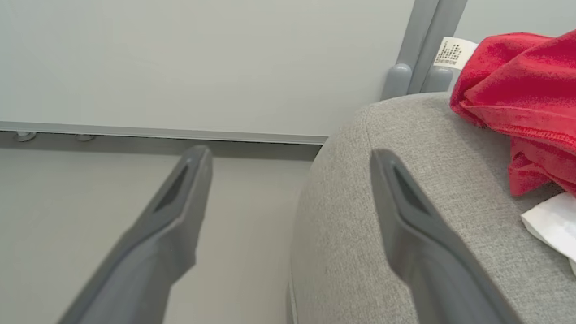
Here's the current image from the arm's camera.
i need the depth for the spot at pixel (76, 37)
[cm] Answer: around 57 centimeters
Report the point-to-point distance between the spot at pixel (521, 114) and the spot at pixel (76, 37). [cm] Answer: around 59 centimeters
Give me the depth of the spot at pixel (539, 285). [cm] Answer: around 22 centimeters
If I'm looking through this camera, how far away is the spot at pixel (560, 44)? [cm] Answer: around 25 centimeters
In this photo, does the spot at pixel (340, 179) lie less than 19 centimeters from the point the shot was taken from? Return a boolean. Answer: false
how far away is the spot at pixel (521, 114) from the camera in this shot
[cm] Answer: around 25 centimeters
